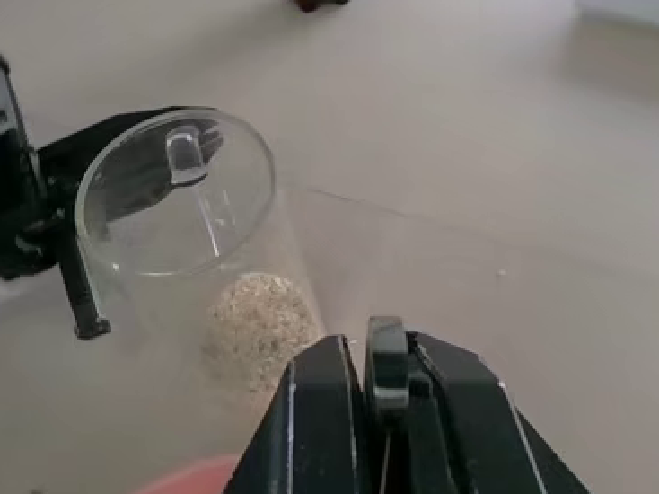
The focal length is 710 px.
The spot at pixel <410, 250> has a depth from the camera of 338 millimeters.
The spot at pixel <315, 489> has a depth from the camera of 62 millimeters.
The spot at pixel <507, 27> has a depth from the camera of 449 millimeters.
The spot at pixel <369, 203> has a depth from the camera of 363 millimeters.
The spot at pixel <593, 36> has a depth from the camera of 428 millimeters.
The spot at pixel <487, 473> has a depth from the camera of 64 millimeters.
